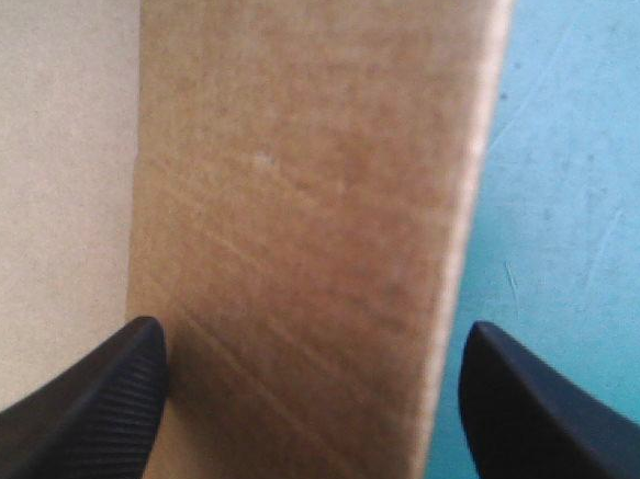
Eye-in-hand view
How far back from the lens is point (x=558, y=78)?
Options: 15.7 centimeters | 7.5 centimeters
15.7 centimeters
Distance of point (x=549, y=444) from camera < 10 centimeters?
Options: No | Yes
Yes
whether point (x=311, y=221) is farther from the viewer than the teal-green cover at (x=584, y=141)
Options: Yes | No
No
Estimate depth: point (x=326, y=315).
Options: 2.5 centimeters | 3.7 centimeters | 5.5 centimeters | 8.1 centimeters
8.1 centimeters
